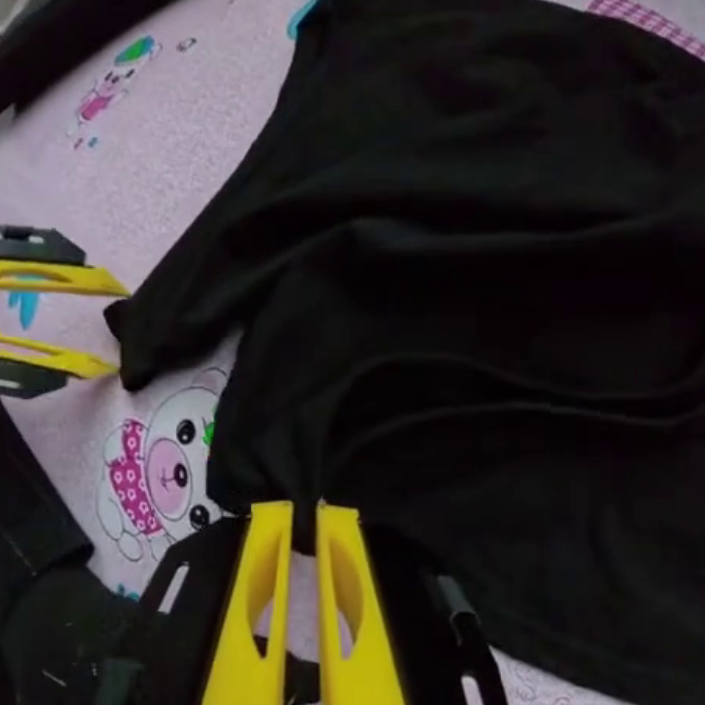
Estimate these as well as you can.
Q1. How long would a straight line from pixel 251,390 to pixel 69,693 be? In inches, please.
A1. It's about 6.4 inches.

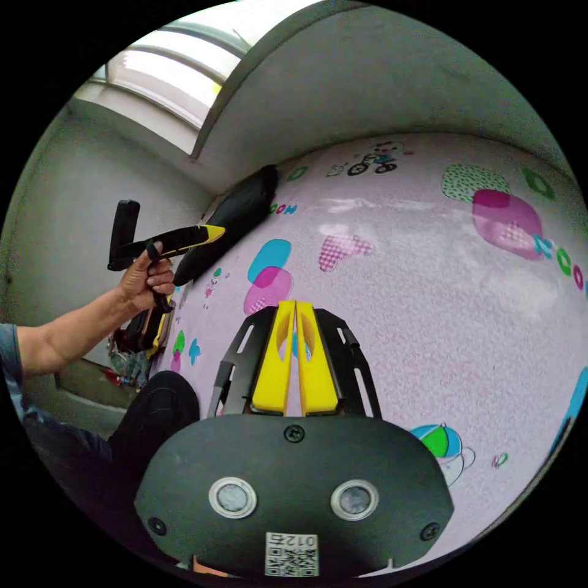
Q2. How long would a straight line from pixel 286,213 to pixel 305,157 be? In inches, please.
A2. It's about 11.0 inches.

